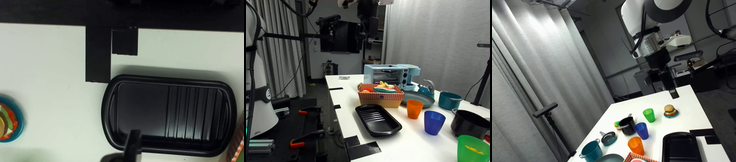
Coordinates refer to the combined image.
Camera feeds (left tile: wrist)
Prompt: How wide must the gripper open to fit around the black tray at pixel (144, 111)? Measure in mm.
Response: 153 mm

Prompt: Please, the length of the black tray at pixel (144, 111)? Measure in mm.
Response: 260 mm

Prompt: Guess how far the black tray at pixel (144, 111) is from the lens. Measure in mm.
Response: 494 mm

